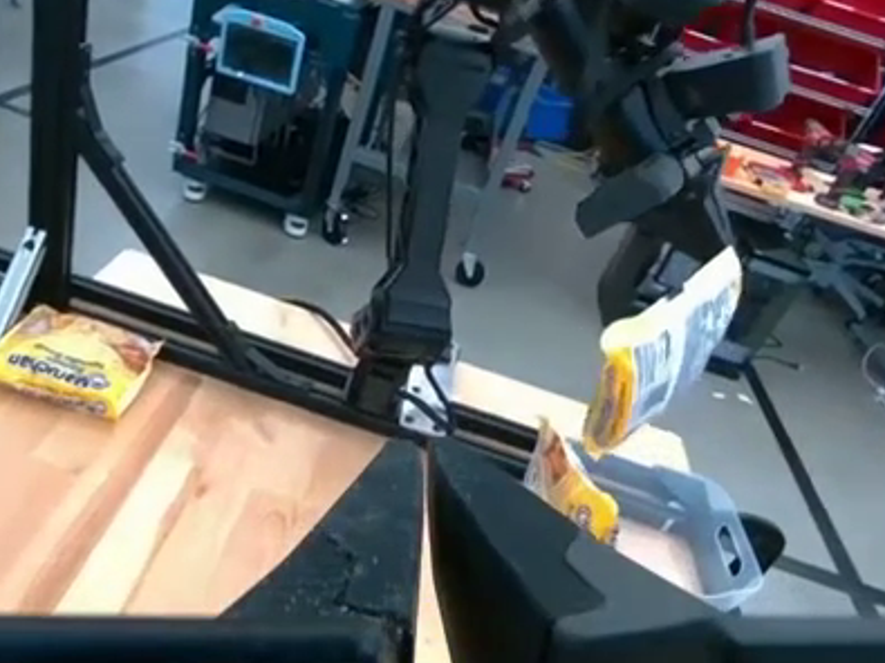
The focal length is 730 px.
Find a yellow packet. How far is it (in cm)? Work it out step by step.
Pixel: (68, 359)
Opposite edges: (2, 338), (141, 382)
Span in pixels = √((141 − 2)² + (382 − 338)²) = 146 px
Physical span ≈ 13.7 cm
Distance from the camera = focal length × physical span / span in pixels = 730 × 13.7 / 146 = 68.5 cm
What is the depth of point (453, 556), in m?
0.087
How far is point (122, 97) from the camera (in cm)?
361.9
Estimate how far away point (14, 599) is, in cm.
51.1
